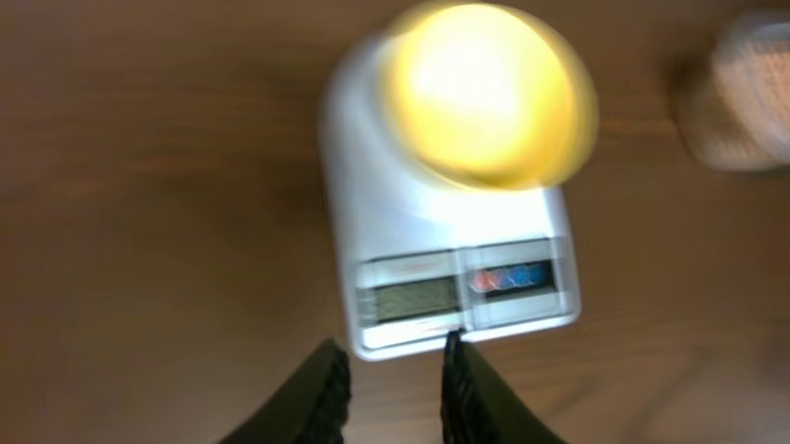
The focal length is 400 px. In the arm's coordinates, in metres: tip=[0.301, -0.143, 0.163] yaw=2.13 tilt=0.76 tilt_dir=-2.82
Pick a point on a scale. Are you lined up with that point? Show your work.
Scale: at (457, 260)
Going straight down, the gripper lands at: (337, 345)
Offset right in the picture ≈ 0.074 m
Offset up in the picture ≈ 0.055 m
Picture right, in the arm's axes = (cos(yaw), sin(yaw)) = (cos(2.13), sin(2.13)) = (-0.531, 0.848)
Picture up, in the arm's axes = (-sin(yaw), cos(yaw)) = (-0.848, -0.531)
Move = offset right × picture right + offset up × picture up = 0.074 × (-0.531, 0.848) + 0.055 × (-0.848, -0.531) = (-0.086, 0.034) m
Target = tip + move = (0.301, -0.143) + (-0.086, 0.034) = (0.215, -0.109) m
Length of the move = √((-0.086)² + 0.034²) = 0.092 m
Lined up (within 0.02 m)? 0.092 ≥ 0.02, so no
